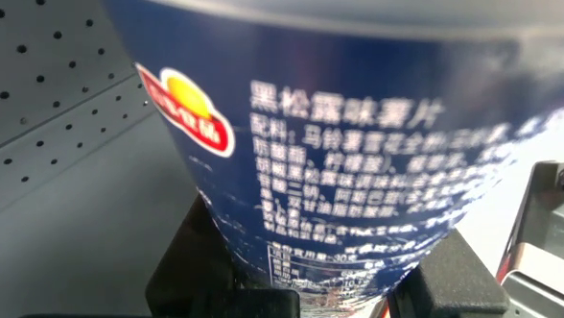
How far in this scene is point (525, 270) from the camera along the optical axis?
0.397m

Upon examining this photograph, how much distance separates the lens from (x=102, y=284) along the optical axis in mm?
315

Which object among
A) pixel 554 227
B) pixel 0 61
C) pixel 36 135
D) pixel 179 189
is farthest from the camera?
pixel 554 227

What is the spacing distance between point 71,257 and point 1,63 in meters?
0.202

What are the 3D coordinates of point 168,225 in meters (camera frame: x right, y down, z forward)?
(-0.118, 0.069, 0.326)

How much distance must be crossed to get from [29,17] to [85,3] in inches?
1.55

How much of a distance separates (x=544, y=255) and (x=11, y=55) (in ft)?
1.965

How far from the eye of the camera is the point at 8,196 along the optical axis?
25.3cm

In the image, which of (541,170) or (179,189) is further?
(541,170)

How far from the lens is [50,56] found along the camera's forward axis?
9.03 inches

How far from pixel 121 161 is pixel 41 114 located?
0.098 meters

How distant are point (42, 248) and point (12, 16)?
20.9 cm

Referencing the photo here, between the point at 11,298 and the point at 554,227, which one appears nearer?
the point at 11,298

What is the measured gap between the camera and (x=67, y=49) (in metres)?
0.237

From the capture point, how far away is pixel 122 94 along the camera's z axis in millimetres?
298

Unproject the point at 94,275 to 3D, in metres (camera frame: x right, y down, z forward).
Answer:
(-0.195, 0.121, 0.323)

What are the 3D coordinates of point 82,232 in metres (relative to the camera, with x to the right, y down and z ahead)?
(-0.209, 0.076, 0.325)

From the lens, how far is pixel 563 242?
419mm

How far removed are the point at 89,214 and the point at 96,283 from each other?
0.232 ft

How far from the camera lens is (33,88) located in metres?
0.230

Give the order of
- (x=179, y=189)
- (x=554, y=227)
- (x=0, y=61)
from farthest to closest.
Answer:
(x=554, y=227) → (x=179, y=189) → (x=0, y=61)

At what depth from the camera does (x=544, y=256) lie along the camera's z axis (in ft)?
1.341

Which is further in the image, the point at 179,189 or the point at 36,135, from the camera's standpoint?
the point at 179,189
